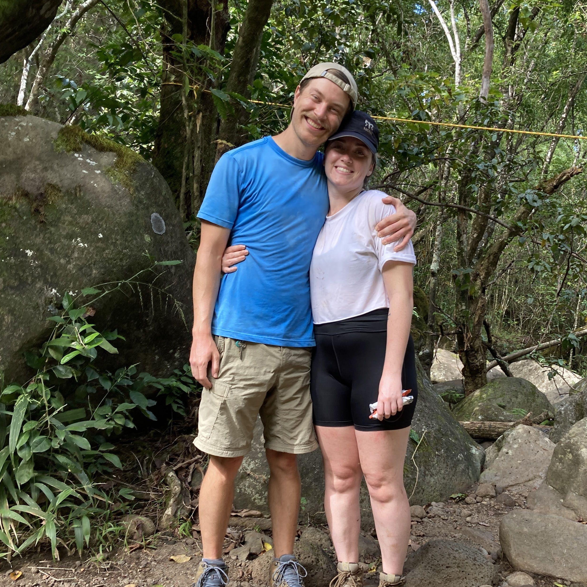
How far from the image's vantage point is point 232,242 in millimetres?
2756

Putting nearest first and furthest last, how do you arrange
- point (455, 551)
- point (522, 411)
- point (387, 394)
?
point (387, 394) < point (455, 551) < point (522, 411)

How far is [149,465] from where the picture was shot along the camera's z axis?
3.94 metres

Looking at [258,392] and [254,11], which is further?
[254,11]

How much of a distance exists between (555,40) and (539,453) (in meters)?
13.0

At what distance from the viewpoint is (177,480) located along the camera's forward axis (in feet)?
12.3

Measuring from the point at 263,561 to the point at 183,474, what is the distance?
0.90 metres

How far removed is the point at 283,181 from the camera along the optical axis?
2.72 metres

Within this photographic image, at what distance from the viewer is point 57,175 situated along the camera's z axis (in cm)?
372

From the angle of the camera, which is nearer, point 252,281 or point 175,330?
point 252,281

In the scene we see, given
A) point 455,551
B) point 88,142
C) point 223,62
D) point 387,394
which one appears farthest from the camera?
point 223,62

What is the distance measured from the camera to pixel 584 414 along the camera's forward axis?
21.0 feet

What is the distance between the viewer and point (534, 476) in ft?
14.8

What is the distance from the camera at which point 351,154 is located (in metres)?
2.71

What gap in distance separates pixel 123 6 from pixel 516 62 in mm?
10904

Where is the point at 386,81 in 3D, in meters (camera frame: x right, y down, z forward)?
(0.83, -1.88, 6.62)

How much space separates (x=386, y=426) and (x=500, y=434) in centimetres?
357

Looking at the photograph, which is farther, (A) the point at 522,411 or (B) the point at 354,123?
(A) the point at 522,411

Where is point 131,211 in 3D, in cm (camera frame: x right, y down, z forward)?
(-81, -41, 378)

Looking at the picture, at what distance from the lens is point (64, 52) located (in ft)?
46.4

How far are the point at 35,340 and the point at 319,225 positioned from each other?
1.53 m

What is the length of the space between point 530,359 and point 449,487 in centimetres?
603

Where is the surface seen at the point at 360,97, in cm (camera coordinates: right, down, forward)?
(50, -144, 548)
